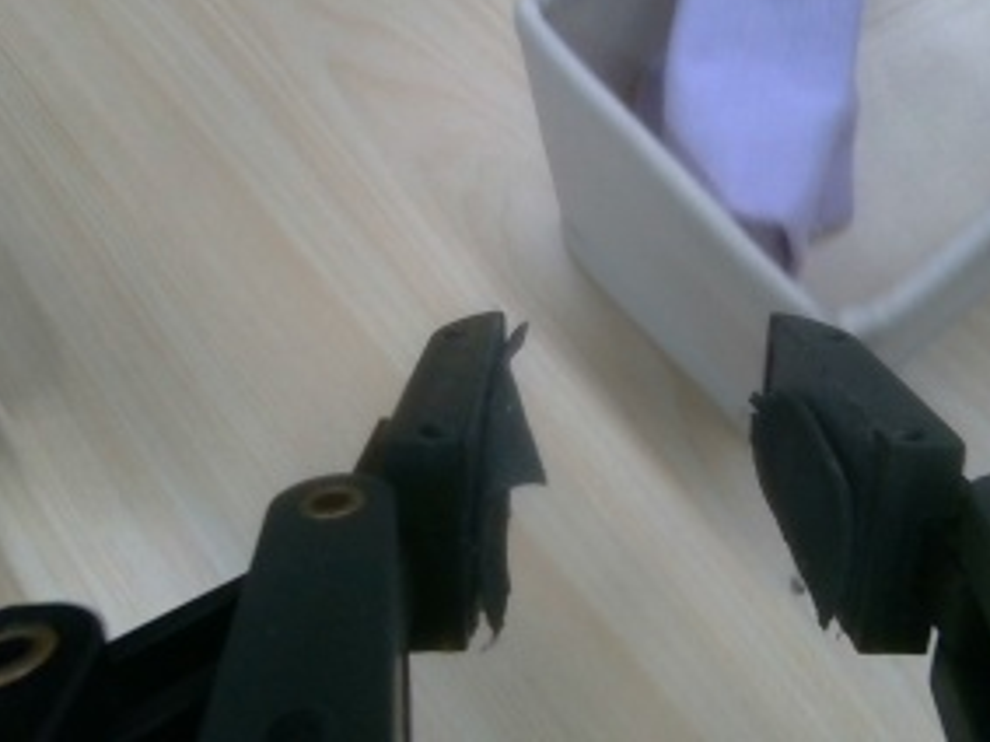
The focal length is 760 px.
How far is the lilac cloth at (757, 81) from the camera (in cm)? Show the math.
Actual span ≈ 3.8 cm
Edge pixels: (667, 77), (852, 87)
Span in pixels = √((852 - 667)² + (87 - 77)²) = 185 px
Distance = focal length × actual span / span in pixels = 760 × 3.8 / 185 = 15.6 cm
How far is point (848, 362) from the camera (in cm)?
8.6
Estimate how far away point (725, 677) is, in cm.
21.2
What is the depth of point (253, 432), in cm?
24.8
